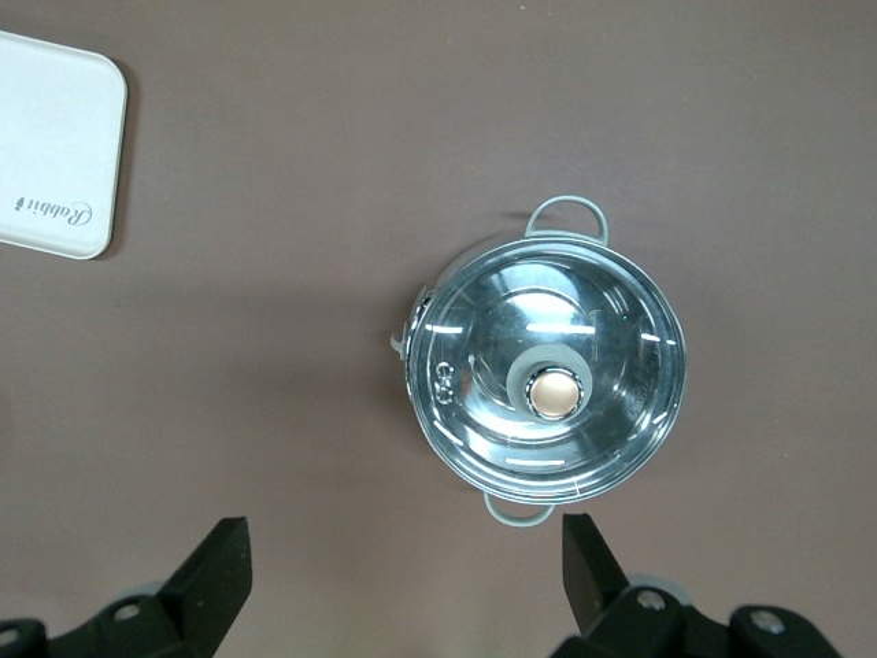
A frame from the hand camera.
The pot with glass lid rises 182 mm from the tabletop.
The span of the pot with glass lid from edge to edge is 241 mm.
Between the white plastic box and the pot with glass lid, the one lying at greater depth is the white plastic box.
